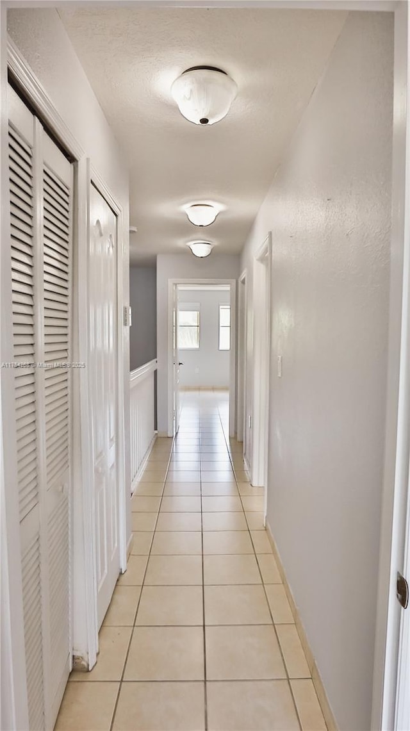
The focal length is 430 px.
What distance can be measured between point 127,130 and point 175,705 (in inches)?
101

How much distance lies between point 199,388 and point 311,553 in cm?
852

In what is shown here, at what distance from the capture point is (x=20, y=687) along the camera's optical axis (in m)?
0.93

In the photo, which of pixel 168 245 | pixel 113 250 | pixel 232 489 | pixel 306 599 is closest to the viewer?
pixel 306 599

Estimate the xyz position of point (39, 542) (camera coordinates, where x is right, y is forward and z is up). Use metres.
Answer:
(-0.51, 1.33, -0.54)

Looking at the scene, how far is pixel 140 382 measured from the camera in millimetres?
4301

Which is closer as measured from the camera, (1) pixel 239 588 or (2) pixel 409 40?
(2) pixel 409 40

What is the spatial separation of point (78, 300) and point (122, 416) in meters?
0.96

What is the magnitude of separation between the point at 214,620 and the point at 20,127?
217 cm

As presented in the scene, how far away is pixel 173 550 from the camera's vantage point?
9.11ft

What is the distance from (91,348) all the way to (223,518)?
1.98 meters

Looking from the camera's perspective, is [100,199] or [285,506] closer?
[100,199]

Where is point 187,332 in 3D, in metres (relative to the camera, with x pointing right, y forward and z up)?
(-0.42, 10.33, 0.78)

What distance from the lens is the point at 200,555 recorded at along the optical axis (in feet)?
8.95

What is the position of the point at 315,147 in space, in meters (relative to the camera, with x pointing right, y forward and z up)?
(0.46, 1.81, 0.91)

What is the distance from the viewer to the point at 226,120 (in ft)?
6.85

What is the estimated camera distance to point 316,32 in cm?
146

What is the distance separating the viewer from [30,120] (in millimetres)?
1215

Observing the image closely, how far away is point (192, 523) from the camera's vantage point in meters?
3.17

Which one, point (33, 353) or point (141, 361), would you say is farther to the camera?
point (141, 361)

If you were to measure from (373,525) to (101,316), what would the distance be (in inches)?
55.7

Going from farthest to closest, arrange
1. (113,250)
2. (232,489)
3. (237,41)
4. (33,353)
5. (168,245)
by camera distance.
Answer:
(168,245) → (232,489) → (113,250) → (237,41) → (33,353)

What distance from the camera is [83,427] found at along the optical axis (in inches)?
67.5
